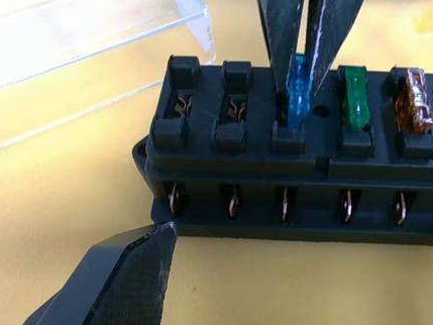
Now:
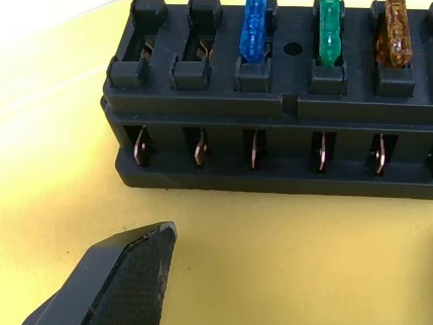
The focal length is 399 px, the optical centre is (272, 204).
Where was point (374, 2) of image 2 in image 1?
[394, 68]
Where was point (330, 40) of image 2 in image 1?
[359, 109]
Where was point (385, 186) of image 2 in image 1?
[404, 235]
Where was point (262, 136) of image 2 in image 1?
[293, 192]
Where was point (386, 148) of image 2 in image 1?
[406, 203]
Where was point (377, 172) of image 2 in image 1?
[398, 223]
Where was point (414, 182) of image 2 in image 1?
[431, 232]
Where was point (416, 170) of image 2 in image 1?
[432, 220]
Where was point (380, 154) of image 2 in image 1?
[400, 208]
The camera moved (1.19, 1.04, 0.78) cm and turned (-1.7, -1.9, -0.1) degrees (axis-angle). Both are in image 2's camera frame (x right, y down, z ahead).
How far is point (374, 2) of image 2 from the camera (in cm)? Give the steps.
Match in image 1: (394, 68)
Lens distortion: small
Without the rotation = (394, 68) rotated by (1.7, 1.9, 0.1) degrees = (410, 53)
Shift in y = 53 - 2 = 51 px
Pixels from centre = 53 - 204 = -151 px
Depth = (focal length * move down - pixels from centre * move ahead) / shift = (399 * 1.04 - (-151) * 0.78) / 51 = (414.96 - (-117.78)) / 51 = 532.74 / 51 = 10.4 cm
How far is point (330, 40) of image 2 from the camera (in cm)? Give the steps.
Match in image 1: (359, 109)
Lens distortion: small
Without the rotation = (359, 109) rotated by (1.7, 1.9, 0.1) degrees = (374, 96)
Shift in y = 96 - 40 = 56 px
Pixels from centre = 96 - 204 = -108 px
Depth = (focal length * move down - pixels from centre * move ahead) / shift = (399 * 1.04 - (-108) * 0.78) / 56 = (414.96 - (-84.24)) / 56 = 499.2 / 56 = 8.9 cm
